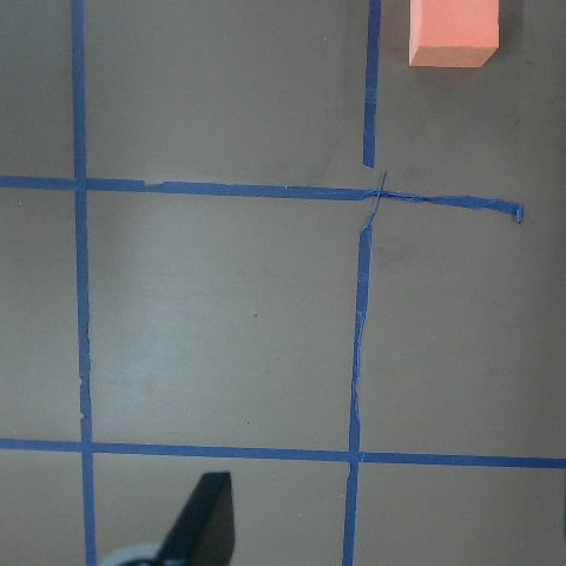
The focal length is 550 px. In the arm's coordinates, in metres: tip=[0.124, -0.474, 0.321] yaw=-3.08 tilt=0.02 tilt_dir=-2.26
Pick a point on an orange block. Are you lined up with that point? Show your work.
Orange block: pixel (453, 32)
Going straight down, the gripper lands at: (366, 318)
Offset right in the picture ≈ 0.065 m
Offset up in the picture ≈ 0.217 m
Picture right, in the arm's axes = (cos(yaw), sin(yaw)) = (cos(-3.08), sin(-3.08)) = (-0.998, -0.062)
Picture up, in the arm's axes = (-sin(yaw), cos(yaw)) = (0.062, -0.998)
Move = offset right * picture right + offset up * picture up = 0.065 * (-0.998, -0.062) + 0.217 * (0.062, -0.998) = (-0.051, -0.221) m
New position = tip + move = (0.124, -0.474) + (-0.051, -0.221) = (0.073, -0.695) m
Distance to move = sqrt((-0.051)^2 + (-0.221)^2) = 0.227 m
Lined up (within 0.02 m)? 0.227 >= 0.02, so no
